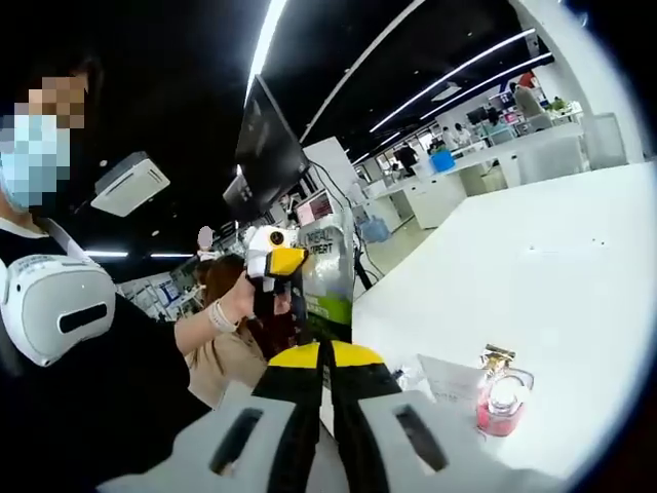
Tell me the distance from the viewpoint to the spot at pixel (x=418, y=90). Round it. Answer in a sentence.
Seen from the camera, the spot at pixel (x=418, y=90) lies at a depth of 3.70 m.
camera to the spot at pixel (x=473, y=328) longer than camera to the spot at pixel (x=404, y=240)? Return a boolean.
false
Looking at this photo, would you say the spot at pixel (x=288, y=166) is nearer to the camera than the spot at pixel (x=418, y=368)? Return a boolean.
false
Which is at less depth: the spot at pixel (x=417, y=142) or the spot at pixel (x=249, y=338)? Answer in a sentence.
In the comparison between the spot at pixel (x=417, y=142) and the spot at pixel (x=249, y=338), the closer to the camera is the spot at pixel (x=249, y=338).
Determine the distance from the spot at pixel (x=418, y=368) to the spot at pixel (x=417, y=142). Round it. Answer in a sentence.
Measured point to point, the spot at pixel (x=418, y=368) and the spot at pixel (x=417, y=142) are 5.92 m apart.
